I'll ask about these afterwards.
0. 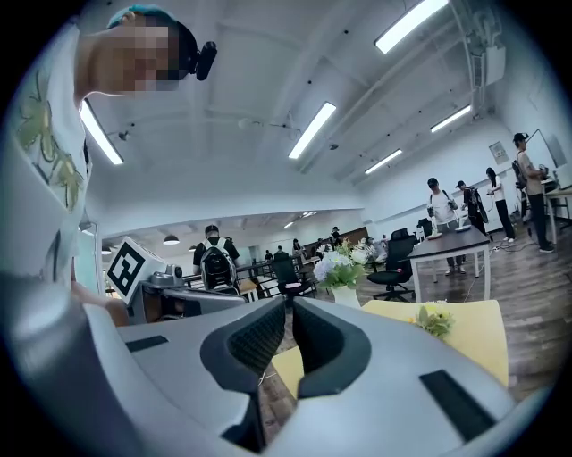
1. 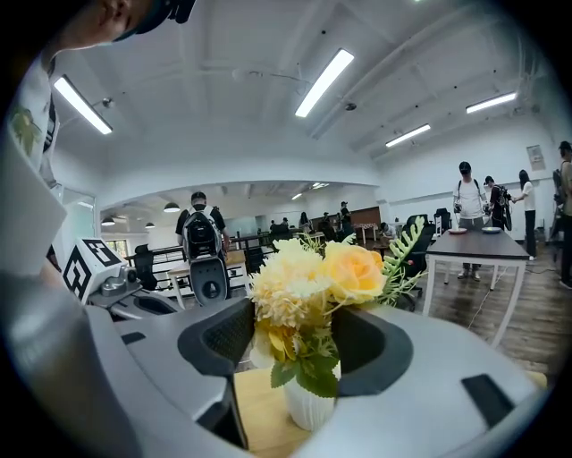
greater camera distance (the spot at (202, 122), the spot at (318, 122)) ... spot at (318, 122)
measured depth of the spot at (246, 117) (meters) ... 2.78
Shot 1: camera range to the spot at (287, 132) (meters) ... 3.30
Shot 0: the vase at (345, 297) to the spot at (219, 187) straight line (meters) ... 3.64
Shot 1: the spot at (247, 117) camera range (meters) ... 2.80
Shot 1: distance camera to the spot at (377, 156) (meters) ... 4.42
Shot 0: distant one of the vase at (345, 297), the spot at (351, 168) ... spot at (351, 168)
